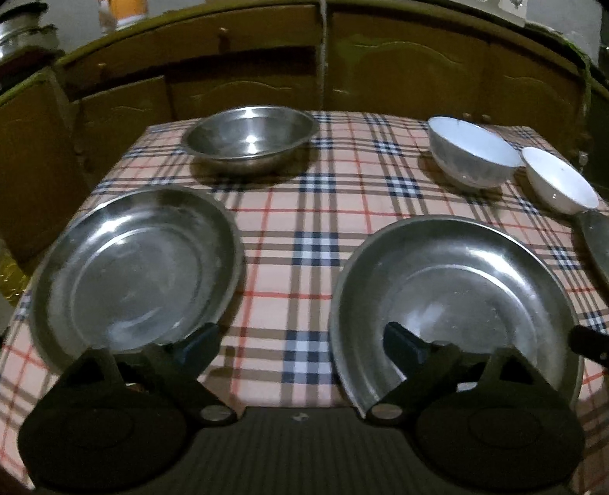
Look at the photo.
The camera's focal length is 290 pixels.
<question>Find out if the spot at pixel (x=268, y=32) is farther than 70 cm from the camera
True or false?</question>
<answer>false</answer>
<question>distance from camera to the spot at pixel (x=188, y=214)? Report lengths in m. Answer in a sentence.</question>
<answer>The z-distance from the camera to the spot at pixel (x=188, y=214) is 0.266 m.</answer>
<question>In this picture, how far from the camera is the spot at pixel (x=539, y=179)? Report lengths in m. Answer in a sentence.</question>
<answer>The range from the camera to the spot at pixel (x=539, y=179) is 0.295 m.</answer>
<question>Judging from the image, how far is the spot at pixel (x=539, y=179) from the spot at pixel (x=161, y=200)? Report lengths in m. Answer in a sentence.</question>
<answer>The direct distance between the spot at pixel (x=539, y=179) and the spot at pixel (x=161, y=200) works out to 0.478 m.</answer>
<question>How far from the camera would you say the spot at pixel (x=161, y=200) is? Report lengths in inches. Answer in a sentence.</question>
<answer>Relative to the camera, the spot at pixel (x=161, y=200) sits at a depth of 10.8 in.</answer>
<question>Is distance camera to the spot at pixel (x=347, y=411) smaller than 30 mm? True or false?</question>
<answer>false</answer>
